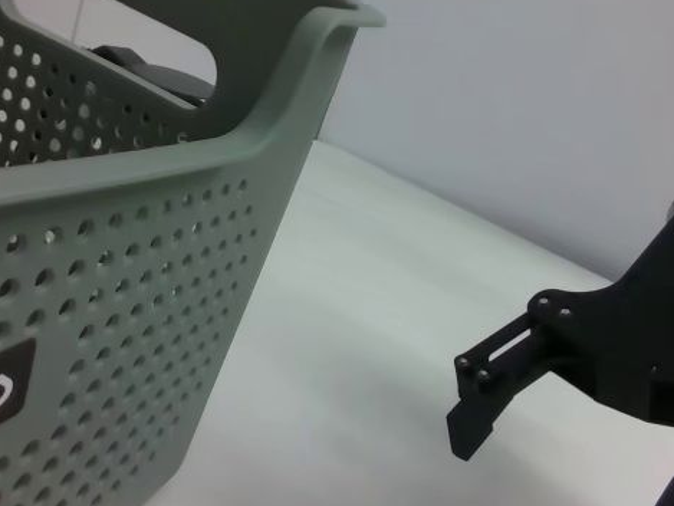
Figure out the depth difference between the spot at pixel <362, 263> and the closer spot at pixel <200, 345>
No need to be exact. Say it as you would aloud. thirty-three centimetres
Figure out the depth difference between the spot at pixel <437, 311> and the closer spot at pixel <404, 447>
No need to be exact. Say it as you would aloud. seventeen centimetres
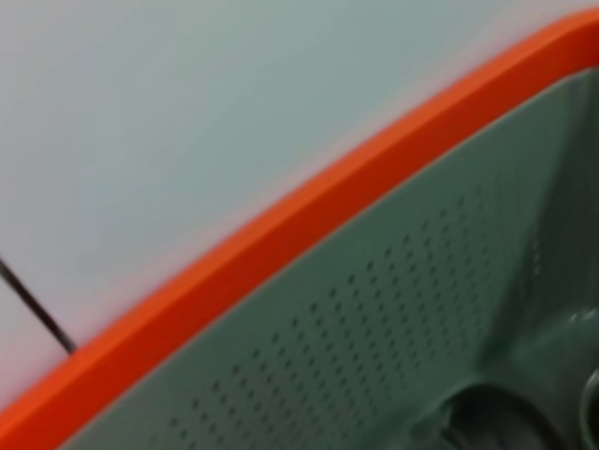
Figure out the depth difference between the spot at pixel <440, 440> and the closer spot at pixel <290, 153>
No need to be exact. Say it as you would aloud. seven centimetres
